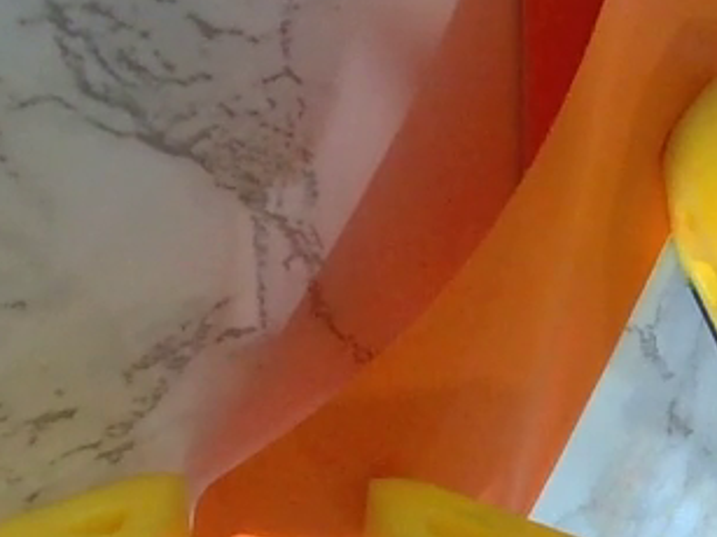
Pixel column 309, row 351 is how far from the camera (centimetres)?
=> Approximately 10.0 centimetres.
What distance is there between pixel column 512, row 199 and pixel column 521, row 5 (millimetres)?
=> Somewhere around 25 millimetres.
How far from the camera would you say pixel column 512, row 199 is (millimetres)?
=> Approximately 115 millimetres.
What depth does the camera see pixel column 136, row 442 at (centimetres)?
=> 8.6 centimetres, roughly.
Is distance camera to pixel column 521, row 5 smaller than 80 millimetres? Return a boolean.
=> False
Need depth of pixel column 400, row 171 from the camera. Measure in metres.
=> 0.097 metres from the camera.
